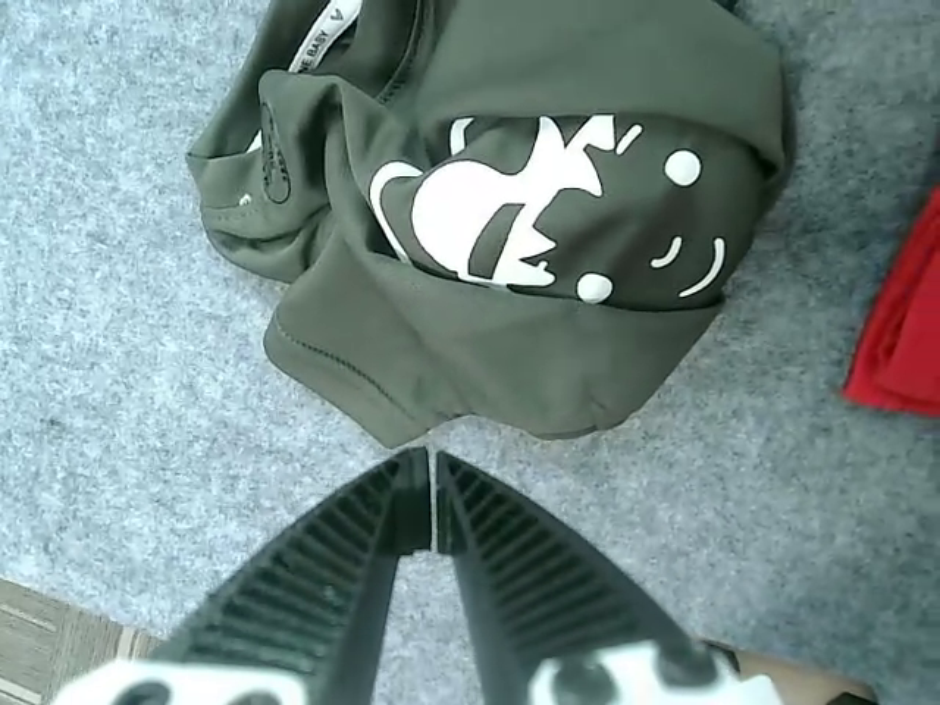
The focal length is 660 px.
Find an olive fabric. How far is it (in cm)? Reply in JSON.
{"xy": [504, 199], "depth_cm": 19.4}
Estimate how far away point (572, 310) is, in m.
0.203
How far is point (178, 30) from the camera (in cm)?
24.9
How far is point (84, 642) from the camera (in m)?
1.051
